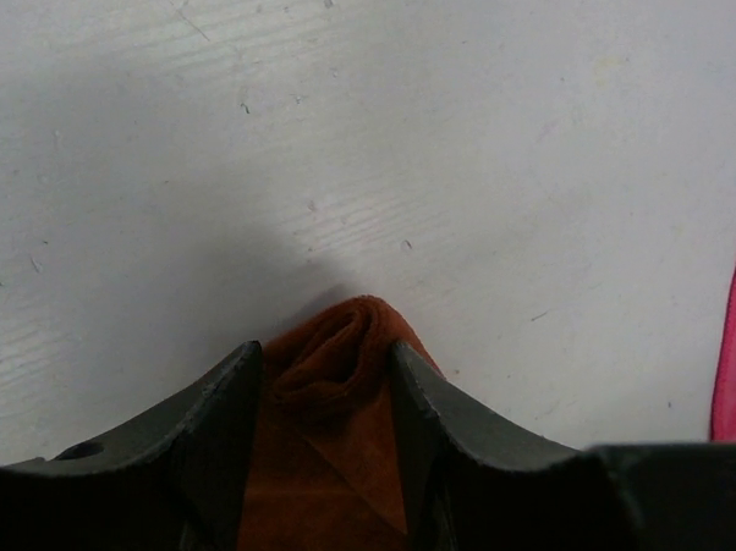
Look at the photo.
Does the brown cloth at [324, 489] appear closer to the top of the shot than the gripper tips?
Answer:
no
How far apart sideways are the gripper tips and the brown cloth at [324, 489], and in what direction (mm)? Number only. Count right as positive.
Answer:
-3
